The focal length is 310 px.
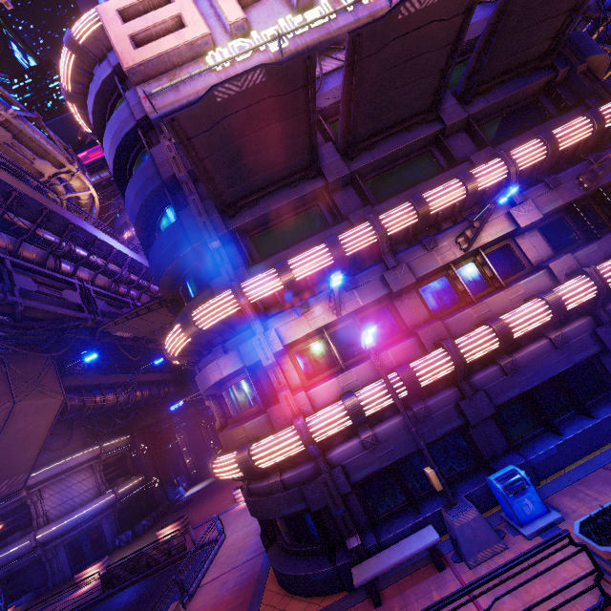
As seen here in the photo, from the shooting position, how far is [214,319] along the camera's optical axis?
9.95 metres

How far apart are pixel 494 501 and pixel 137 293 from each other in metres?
25.3

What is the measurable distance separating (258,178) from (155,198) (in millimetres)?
4590

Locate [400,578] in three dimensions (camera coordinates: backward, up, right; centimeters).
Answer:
(-812, -725, 253)

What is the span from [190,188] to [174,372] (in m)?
29.6

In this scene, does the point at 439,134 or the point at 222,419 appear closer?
the point at 439,134

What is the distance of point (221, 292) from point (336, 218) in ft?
16.6

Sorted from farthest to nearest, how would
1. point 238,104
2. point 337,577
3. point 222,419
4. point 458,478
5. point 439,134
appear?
point 222,419
point 439,134
point 458,478
point 337,577
point 238,104

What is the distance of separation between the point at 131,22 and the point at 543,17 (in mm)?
14327

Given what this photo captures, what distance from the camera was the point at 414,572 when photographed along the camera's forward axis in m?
8.11

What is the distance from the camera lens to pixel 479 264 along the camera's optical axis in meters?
11.0

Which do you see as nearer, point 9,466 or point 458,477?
point 458,477

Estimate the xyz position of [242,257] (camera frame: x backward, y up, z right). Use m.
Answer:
(-11.51, 1.82, -2.36)

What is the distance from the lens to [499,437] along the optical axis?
9703 mm

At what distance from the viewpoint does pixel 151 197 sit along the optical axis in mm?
12070

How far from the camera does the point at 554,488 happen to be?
8.49 meters

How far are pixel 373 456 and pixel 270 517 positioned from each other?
3877 mm

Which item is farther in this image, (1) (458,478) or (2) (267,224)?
(2) (267,224)

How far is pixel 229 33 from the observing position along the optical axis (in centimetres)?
1149

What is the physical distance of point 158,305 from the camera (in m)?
16.3

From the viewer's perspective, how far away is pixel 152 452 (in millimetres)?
36406

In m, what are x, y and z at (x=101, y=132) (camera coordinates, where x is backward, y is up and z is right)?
(-14.93, 8.47, -9.96)

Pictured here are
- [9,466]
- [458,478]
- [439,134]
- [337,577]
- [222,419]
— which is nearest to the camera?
[337,577]
